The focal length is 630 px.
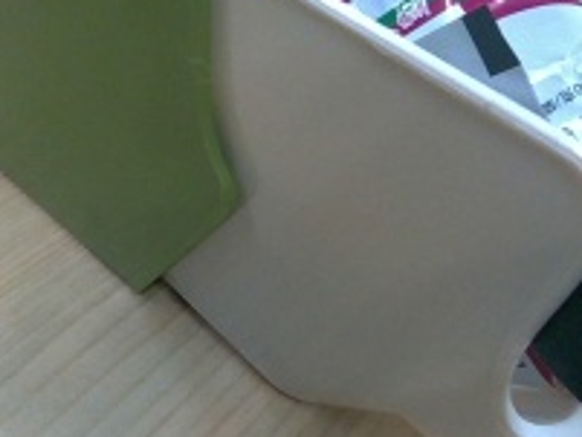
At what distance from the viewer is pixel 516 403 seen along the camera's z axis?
10.5 centimetres

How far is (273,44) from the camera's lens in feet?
0.275

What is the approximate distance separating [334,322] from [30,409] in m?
0.088

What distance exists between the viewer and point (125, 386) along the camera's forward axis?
0.538 feet

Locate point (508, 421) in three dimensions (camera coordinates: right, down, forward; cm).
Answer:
(3.1, 3.0, 10.2)

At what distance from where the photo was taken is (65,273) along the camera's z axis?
0.181 metres

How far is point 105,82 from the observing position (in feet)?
0.408

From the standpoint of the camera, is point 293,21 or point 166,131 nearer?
point 293,21

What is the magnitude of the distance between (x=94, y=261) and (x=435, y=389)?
11.2 cm

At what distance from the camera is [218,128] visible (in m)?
0.115

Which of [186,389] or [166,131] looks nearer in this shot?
[166,131]

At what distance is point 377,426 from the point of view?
17.0cm

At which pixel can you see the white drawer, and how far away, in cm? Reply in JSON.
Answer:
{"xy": [374, 244], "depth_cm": 9.6}

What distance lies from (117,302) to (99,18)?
0.300 feet

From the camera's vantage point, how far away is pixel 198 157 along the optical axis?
0.118 metres

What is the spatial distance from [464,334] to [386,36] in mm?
45

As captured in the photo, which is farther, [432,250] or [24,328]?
[24,328]

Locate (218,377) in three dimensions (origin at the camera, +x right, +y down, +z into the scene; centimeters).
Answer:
(-2.0, 4.2, 17.0)
